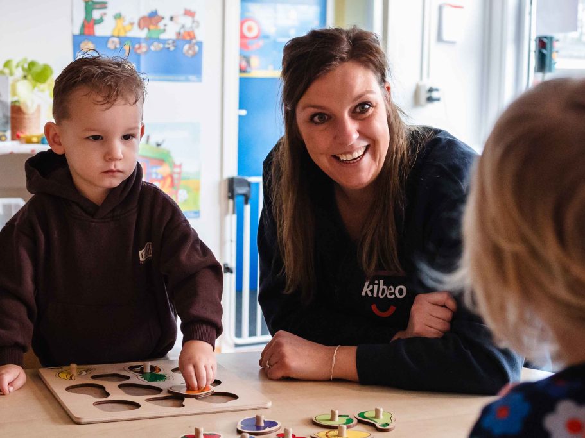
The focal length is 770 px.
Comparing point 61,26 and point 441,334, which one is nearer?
point 441,334

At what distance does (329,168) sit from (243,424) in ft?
2.03

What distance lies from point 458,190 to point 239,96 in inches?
91.7

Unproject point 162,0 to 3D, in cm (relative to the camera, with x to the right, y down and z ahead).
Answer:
(-56, -94, 330)

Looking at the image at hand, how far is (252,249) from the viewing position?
384 cm

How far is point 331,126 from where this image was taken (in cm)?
147

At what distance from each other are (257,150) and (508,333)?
3.07 m

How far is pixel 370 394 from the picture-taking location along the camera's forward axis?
1218 mm

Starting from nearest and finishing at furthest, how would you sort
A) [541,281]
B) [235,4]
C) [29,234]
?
[541,281] < [29,234] < [235,4]

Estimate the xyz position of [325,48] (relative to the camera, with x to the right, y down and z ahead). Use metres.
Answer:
(0.06, -0.32, 1.44)

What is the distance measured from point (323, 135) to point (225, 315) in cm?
221

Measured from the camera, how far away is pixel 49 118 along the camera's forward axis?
3.03 meters

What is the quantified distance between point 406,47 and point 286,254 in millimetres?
2369

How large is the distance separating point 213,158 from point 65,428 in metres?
2.51

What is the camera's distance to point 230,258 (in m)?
3.53

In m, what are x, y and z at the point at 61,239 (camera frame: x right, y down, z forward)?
(-0.44, 0.04, 1.48)

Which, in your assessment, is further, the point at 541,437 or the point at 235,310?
the point at 235,310

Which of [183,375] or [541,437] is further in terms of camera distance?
[183,375]

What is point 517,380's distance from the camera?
1287mm

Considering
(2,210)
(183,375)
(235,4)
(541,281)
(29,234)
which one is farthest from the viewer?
(235,4)

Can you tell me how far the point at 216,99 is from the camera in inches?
136

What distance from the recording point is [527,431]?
1.95 ft

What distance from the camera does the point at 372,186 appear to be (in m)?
1.54
